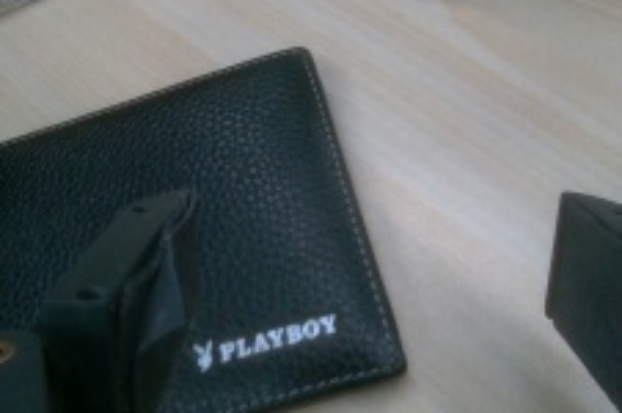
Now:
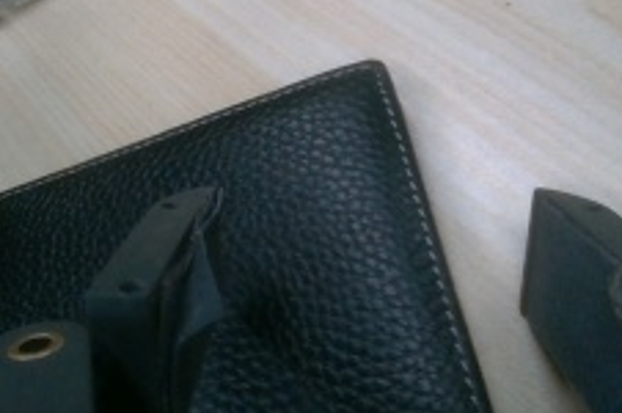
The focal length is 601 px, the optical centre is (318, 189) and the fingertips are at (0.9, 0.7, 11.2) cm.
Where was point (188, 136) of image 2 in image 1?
[149, 103]
